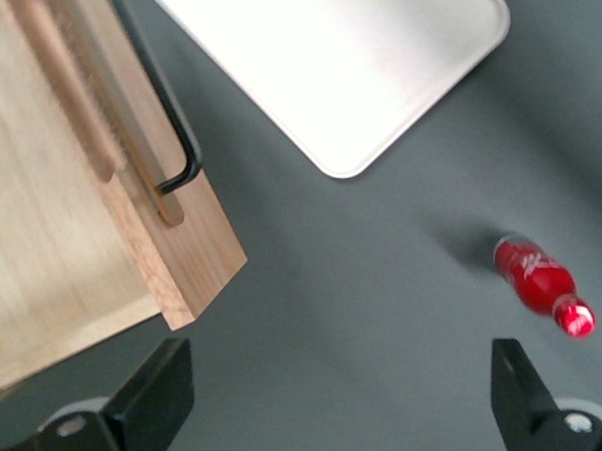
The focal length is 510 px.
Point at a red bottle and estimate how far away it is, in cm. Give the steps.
Pixel: (542, 284)
Opposite edges: (526, 305), (563, 268)
Size in pixels = sqrt((563 - 526)^2 + (305 - 268)^2) = 52 px
Real size: about 4.8 cm
Distance from the camera = focal length * real size / size in pixels = 510 * 4.8 / 52 = 47.1 cm
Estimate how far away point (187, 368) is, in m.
0.143
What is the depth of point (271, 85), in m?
0.571
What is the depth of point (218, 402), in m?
0.609
